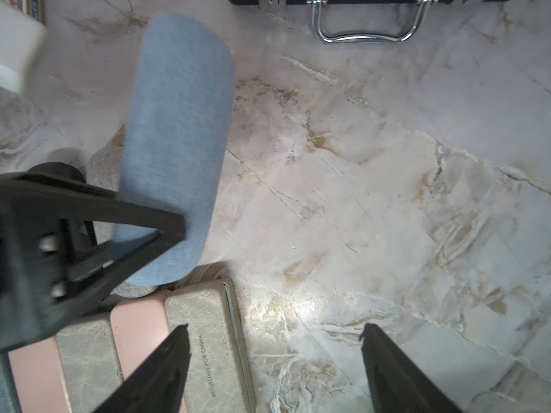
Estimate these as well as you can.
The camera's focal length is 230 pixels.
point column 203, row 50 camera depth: 5.7 inches
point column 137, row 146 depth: 5.6 inches
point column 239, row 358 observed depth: 10.4 inches
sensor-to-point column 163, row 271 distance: 6.3 inches
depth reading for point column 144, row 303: 10.3 inches
